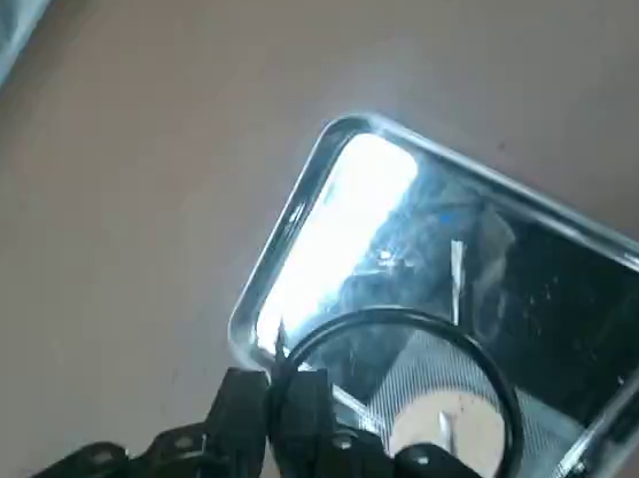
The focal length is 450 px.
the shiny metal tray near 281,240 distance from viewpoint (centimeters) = 33.9
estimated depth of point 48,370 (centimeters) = 41.7
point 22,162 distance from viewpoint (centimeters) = 41.2
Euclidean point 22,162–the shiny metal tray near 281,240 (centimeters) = 27.4
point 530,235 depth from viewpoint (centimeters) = 29.2
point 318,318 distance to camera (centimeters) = 33.6
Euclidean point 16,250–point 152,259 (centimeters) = 15.9
